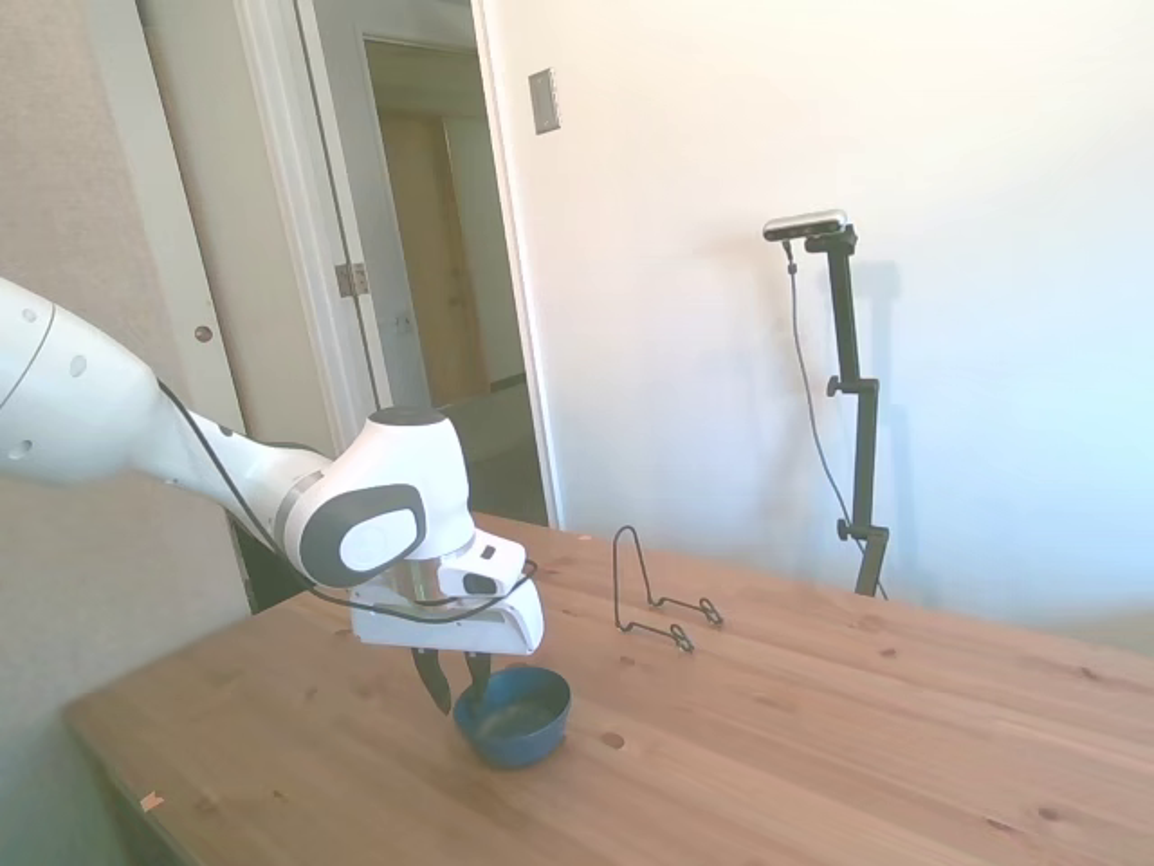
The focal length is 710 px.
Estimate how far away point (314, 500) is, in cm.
56.9
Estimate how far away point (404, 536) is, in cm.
60.0
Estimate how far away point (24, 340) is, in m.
0.397
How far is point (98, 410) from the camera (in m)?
0.426
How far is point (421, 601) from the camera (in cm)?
68.5
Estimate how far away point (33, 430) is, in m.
0.405
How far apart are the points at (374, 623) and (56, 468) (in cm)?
36.3
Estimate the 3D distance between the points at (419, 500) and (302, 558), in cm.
10.4
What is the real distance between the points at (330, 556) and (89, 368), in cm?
21.8
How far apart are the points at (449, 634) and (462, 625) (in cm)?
1.9
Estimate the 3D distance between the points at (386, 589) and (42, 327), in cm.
38.6
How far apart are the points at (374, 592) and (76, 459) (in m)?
0.332
